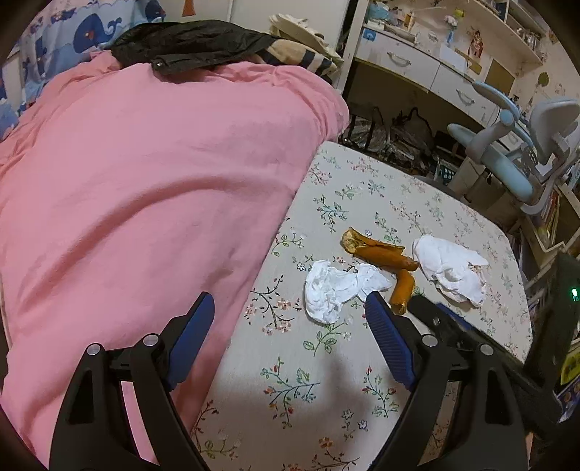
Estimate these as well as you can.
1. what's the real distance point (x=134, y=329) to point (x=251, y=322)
88 millimetres
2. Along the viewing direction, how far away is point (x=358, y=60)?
797 millimetres
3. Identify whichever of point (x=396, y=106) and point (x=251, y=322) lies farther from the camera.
Point (x=396, y=106)
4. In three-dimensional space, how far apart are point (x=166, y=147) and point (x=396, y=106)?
1649 millimetres
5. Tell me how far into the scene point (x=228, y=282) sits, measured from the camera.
174 millimetres
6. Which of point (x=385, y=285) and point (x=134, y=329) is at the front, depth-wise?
Point (x=134, y=329)
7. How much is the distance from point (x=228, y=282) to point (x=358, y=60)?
1151 millimetres
